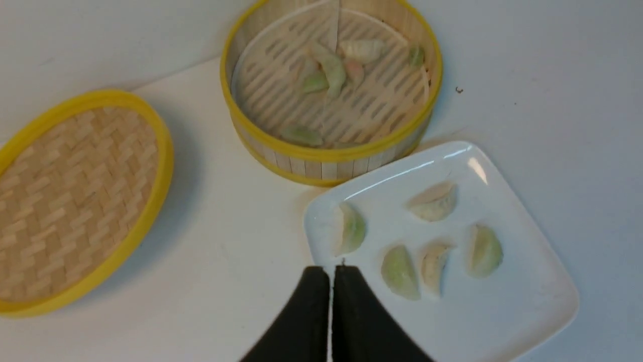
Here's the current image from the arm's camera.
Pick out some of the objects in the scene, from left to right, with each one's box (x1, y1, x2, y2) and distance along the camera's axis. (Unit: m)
1. woven bamboo steamer lid: [0, 90, 173, 317]; 0.519 m
2. bamboo steamer basket: [220, 0, 443, 187]; 0.534 m
3. white rectangular plate: [304, 141, 579, 362]; 0.468 m
4. white dumpling: [336, 202, 366, 256]; 0.482 m
5. white dumpling: [339, 39, 386, 64]; 0.562 m
6. white dumpling: [381, 245, 420, 301]; 0.470 m
7. white dumpling: [407, 181, 457, 222]; 0.505 m
8. white dumpling: [421, 239, 454, 299]; 0.472 m
9. white dumpling: [467, 224, 503, 279]; 0.480 m

